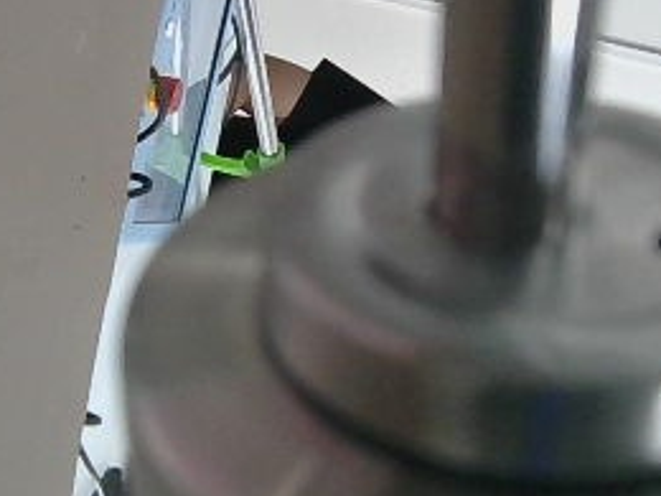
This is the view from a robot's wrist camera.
In this photo, of pixel <558, 448> and pixel <326, 151>, the one closer to the camera is pixel <558, 448>.
Going straight from pixel <113, 115> to pixel <141, 21> covers fifty millimetres.
Looking through the camera, pixel <26, 418> is about five hundred eighty millimetres away.
The distance between the lens and pixel <141, 21> is five hundred ninety-one millimetres.
